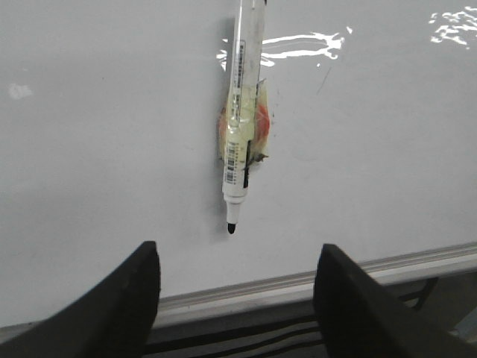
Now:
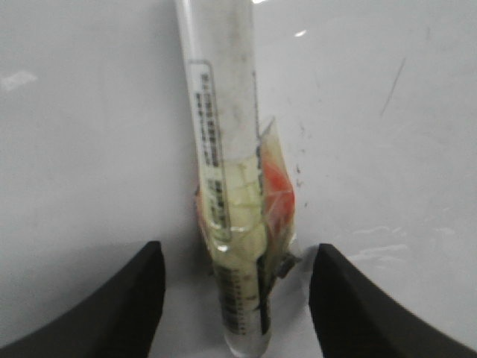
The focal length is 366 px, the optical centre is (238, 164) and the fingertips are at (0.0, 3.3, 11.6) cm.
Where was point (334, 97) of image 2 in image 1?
[295, 79]
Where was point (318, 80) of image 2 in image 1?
[289, 68]
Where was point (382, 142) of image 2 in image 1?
[317, 108]
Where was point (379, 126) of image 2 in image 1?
[316, 99]
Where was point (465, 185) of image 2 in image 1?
[358, 140]
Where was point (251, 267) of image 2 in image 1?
[245, 143]
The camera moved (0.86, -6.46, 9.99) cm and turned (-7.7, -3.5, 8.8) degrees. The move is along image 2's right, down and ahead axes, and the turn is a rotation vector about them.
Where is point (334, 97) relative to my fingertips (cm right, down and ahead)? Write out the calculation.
Same point in image 1: (295, 79)
Lens distortion: small
Without the rotation = (295, 79) rotated by (7.7, 3.5, -8.8) degrees = (303, 14)
Shift in y = 14 - 97 = -83 px
Pixels from centre = 14 - 164 = -150 px
Depth = (focal length × move down - pixels from centre × move ahead) / shift = (366 × (-6.46) - (-150) × 9.99) / (-83) = (-2364.36 - (-1498.5)) / (-83) = -865.86 / (-83) = 10.4 cm
Right of the camera = (x - centre x) × depth / focal length = (334 - 238) × 10.4 / 366 = 2.7 cm
Down from the camera = (y - centre y) × depth / focal length = (97 - 164) × 10.4 / 366 = -1.9 cm
Offset = (right, down, depth) - fingertips = (2.7, -1.9, 10.4) - (0.0, 3.3, 11.6) = (2.7, -5.2, -1.2) cm
Is that point where the fingertips would close? no
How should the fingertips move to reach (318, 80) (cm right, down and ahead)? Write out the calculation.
Same point in image 1: (289, 68)
Lens distortion: small
Without the rotation = (289, 68) rotated by (7.7, 3.5, -8.8) degrees = (295, 3)
Shift in y = 3 - 80 = -77 px
Pixels from centre = 3 - 164 = -161 px
Depth = (focal length × move down - pixels from centre × move ahead) / shift = (366 × (-6.46) - (-161) × 9.99) / (-77) = (-2364.36 - (-1608.39)) / (-77) = -755.97 / (-77) = 9.8 cm
Right of the camera = (x - centre x) × depth / focal length = (318 - 238) × 9.8 / 366 = 2.1 cm
Down from the camera = (y - centre y) × depth / focal length = (80 - 164) × 9.8 / 366 = -2.2 cm
Offset = (right, down, depth) - fingertips = (2.1, -2.2, 9.8) - (0.0, 3.3, 11.6) = (2.1, -5.5, -1.8) cm
Is that point where the fingertips would close? no
